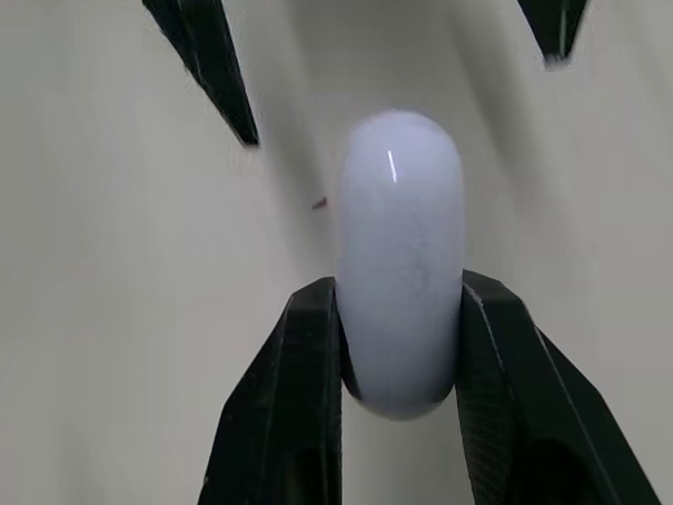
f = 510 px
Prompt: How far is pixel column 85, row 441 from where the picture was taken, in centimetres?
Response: Roughly 17.0cm

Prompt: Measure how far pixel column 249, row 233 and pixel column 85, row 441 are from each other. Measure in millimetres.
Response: Roughly 88mm

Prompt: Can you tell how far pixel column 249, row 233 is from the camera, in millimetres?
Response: Roughly 185mm

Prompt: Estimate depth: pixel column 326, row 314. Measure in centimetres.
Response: Roughly 7.5cm

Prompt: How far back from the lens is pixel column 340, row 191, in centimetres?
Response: Roughly 7.9cm

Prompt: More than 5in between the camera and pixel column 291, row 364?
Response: No

